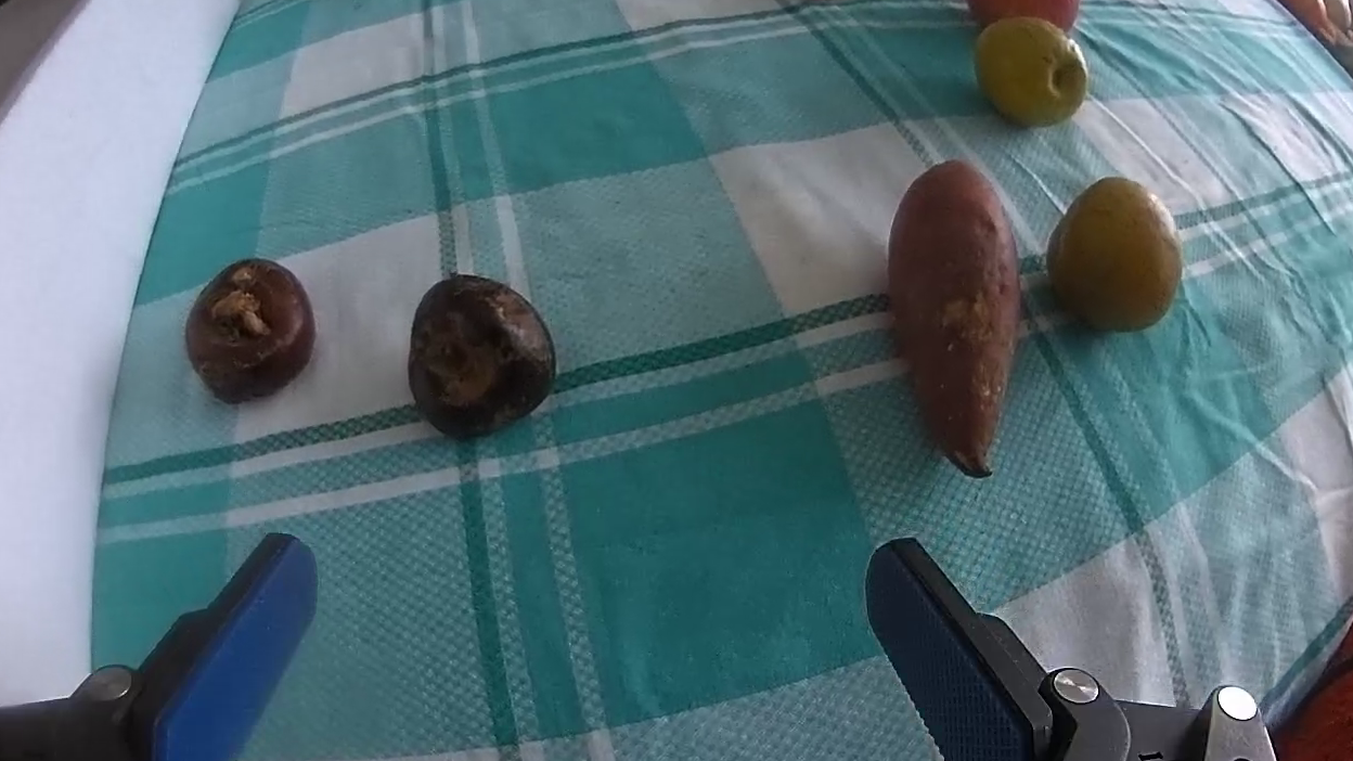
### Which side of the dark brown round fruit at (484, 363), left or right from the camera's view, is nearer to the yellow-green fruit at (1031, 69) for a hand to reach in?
Right

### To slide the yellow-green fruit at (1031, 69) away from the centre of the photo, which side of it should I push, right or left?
Left

